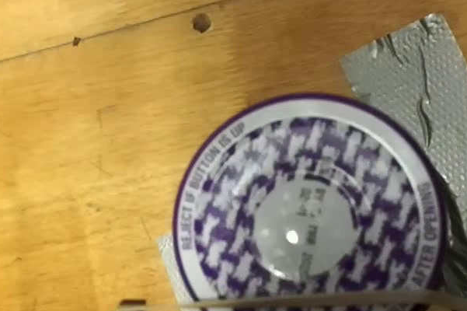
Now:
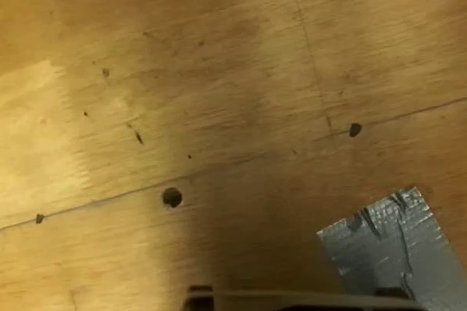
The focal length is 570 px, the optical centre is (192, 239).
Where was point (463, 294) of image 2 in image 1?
out of view
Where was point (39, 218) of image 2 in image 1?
[76, 41]
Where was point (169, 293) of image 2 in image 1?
[189, 114]
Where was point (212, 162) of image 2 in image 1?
out of view
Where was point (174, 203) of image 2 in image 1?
[203, 28]
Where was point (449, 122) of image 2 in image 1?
out of view
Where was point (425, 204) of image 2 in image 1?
[449, 32]
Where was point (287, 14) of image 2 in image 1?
out of view
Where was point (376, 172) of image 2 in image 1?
out of view
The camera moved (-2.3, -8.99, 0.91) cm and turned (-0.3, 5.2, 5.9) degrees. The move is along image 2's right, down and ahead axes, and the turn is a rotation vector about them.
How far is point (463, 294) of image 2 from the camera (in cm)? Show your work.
Same point in image 1: out of view, so can't triangulate
Estimated depth ≈ 25.5 cm
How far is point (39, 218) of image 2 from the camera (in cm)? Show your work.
Same point in image 1: (76, 41)
Lens distortion: small
Without the rotation = (76, 41) rotated by (0.3, -5.2, -5.9) degrees = (0, 49)
Shift in y = 49 - 218 = -169 px
Pixels from centre = 49 - 239 = -190 px
Depth = (focal length × move down - pixels from centre × move ahead) / shift = (570 × (-8.99) - (-190) × 0.91) / (-169) = (-5124.3 - (-172.9)) / (-169) = -4951.4 / (-169) = 29.3 cm
